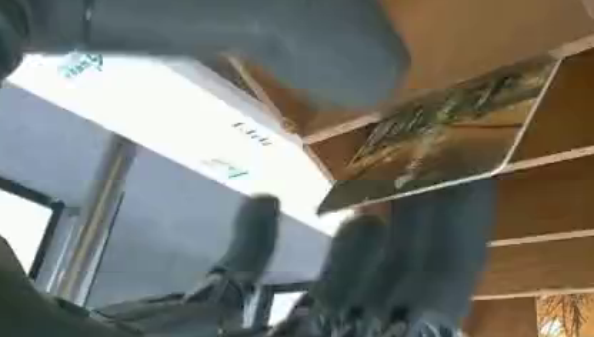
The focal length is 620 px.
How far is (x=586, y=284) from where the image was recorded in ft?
0.556

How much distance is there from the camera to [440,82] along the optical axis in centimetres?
15.1

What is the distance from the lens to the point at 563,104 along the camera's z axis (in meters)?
0.148

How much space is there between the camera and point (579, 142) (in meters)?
0.137

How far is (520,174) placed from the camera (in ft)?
0.590

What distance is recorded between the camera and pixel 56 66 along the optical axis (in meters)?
0.306

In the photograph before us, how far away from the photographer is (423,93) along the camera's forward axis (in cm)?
15.6

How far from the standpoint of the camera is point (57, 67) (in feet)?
1.010

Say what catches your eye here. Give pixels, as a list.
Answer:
- picture card (441, 134)
